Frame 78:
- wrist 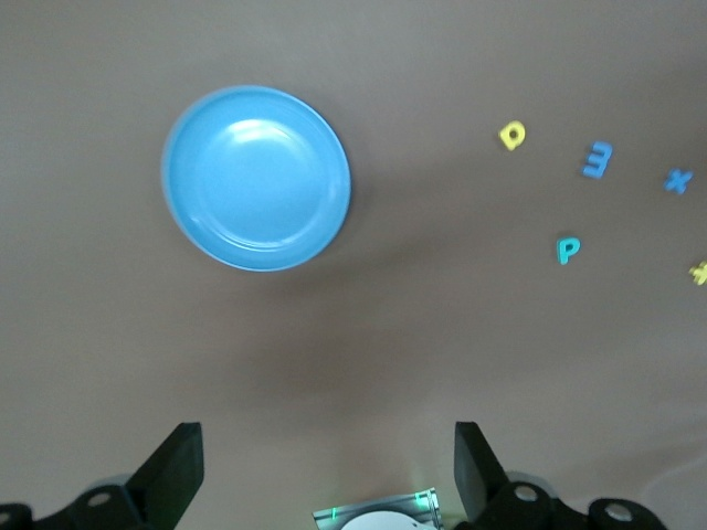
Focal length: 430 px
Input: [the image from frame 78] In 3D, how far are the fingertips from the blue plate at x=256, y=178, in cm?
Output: 36.5
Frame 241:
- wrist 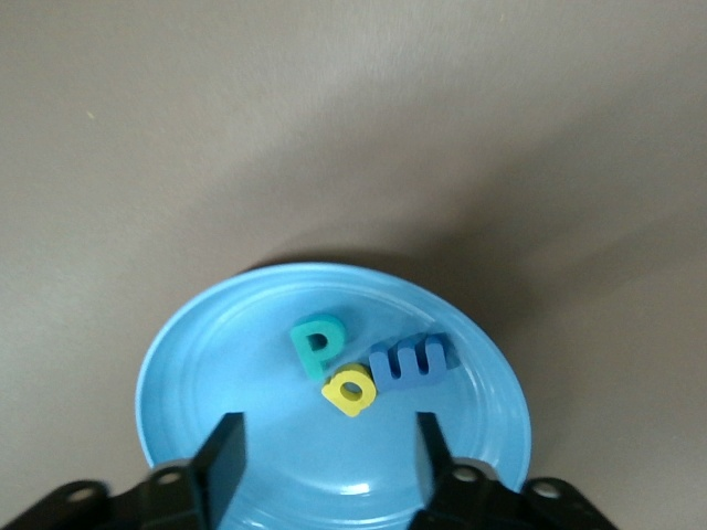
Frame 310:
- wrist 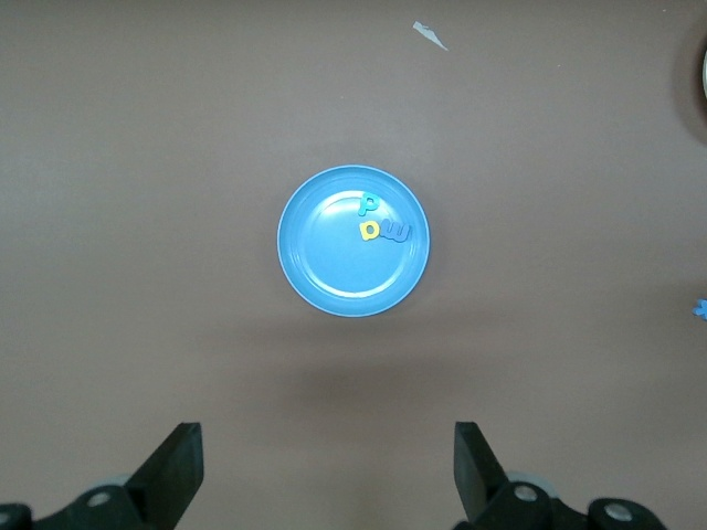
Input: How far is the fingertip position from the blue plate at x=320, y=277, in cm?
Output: 41.8
